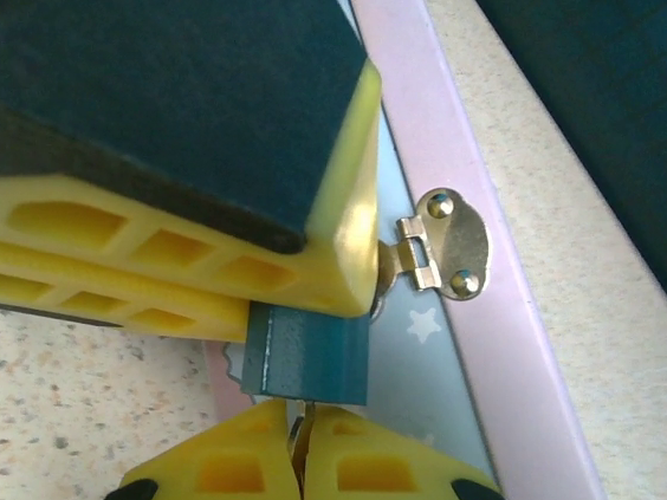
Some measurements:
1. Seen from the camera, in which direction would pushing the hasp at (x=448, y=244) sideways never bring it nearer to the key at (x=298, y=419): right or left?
Right.
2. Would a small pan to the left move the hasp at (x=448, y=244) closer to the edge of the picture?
Yes.
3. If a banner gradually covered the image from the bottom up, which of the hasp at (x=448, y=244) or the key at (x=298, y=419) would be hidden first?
The key.
